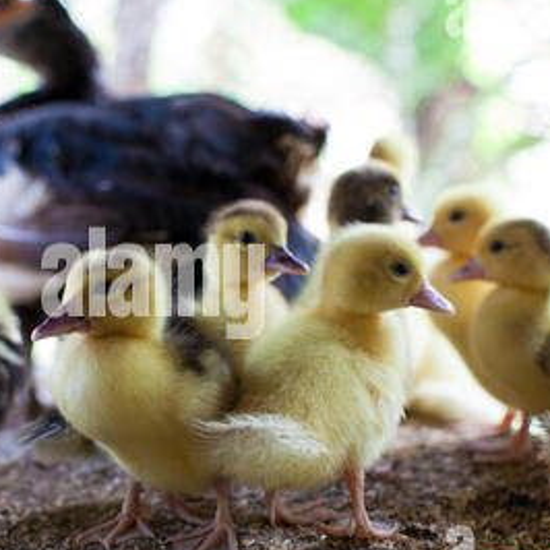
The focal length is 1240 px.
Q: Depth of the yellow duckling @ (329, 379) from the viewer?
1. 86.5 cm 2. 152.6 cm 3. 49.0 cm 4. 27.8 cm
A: 3
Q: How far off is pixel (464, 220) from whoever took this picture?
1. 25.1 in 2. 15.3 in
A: 1
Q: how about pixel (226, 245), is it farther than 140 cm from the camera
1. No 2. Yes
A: 1
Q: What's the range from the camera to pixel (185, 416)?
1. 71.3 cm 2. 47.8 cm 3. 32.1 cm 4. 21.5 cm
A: 2
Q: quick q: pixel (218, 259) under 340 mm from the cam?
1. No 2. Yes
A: 1
